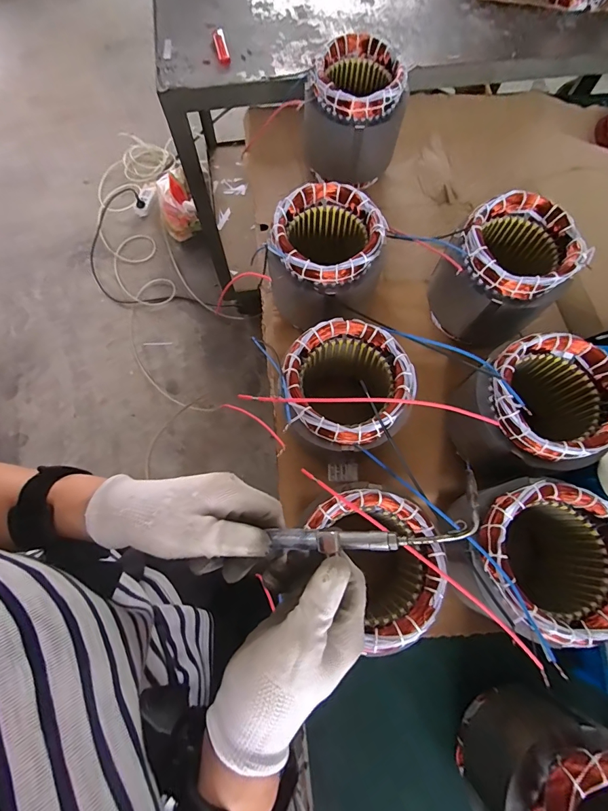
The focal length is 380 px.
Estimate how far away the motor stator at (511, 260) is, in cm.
53.2
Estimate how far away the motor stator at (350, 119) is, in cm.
61.4
